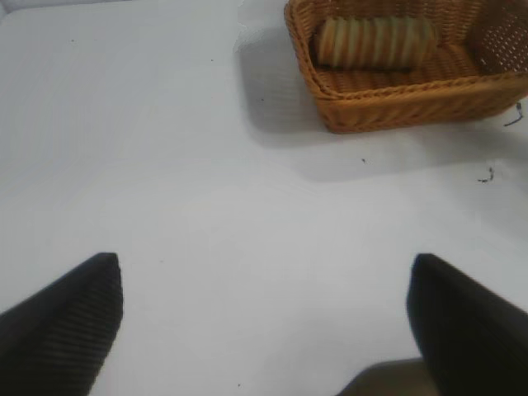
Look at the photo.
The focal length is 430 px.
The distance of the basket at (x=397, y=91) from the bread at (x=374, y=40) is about 11.5 centimeters.
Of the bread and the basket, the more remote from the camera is the bread.
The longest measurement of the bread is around 13.7 centimeters.
